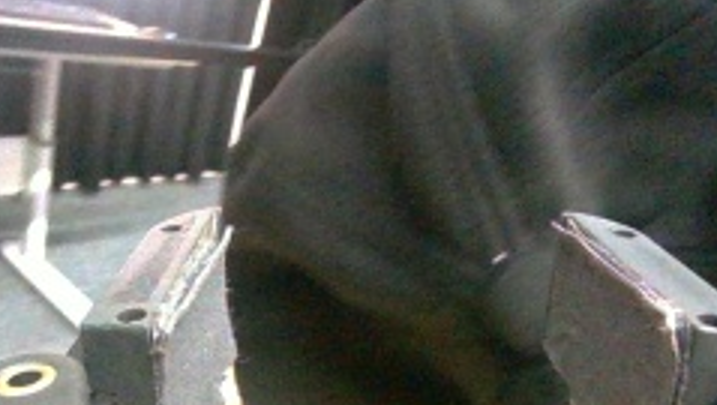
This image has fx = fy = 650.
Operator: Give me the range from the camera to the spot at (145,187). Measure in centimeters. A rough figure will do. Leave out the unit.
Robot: 258
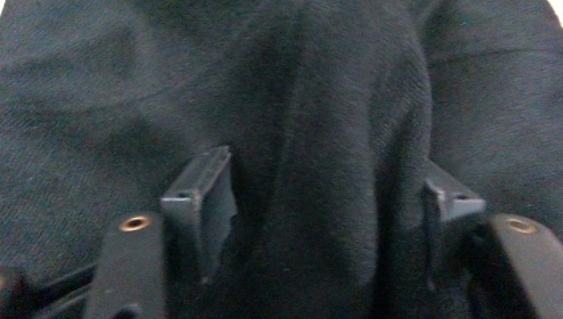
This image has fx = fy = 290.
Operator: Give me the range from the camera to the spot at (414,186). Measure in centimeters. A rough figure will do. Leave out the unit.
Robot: 8
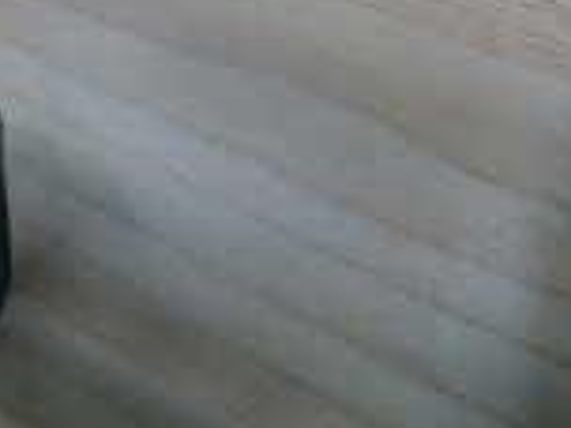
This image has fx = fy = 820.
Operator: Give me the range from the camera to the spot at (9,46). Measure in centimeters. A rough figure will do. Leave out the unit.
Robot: 13
